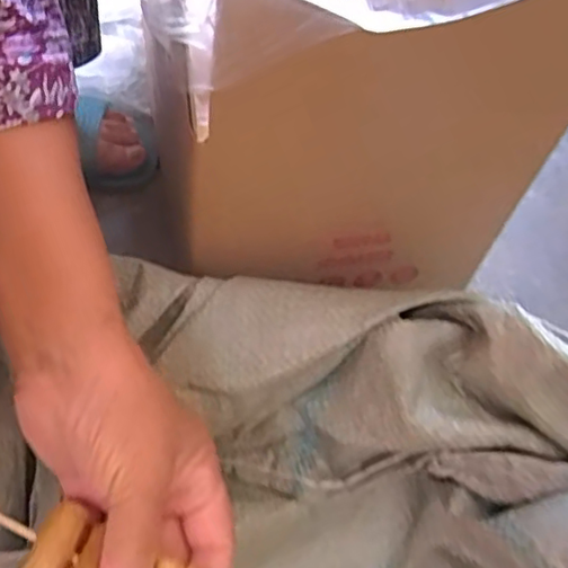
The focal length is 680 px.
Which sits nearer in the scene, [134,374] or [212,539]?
[134,374]

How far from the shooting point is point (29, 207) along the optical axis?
0.29 metres

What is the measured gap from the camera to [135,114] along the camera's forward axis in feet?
2.09

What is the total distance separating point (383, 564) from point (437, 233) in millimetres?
189

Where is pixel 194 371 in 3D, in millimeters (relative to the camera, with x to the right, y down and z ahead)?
(-50, 44, 373)

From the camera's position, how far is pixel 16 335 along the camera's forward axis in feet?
0.99

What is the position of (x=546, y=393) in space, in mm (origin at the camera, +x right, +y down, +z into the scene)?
(122, 48, 378)

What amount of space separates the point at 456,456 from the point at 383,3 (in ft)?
0.80

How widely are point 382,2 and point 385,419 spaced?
0.717 feet

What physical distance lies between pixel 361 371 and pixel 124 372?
13.8cm

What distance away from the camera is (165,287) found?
1.245 ft

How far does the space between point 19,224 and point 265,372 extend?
14.5 cm

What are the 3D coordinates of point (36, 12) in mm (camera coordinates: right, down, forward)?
(-116, -127, 291)

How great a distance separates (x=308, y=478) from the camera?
1.380 ft

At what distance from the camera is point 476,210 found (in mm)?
410

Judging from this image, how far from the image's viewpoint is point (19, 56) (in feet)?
0.93

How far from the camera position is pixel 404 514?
0.44 meters

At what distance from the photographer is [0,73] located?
0.28 m
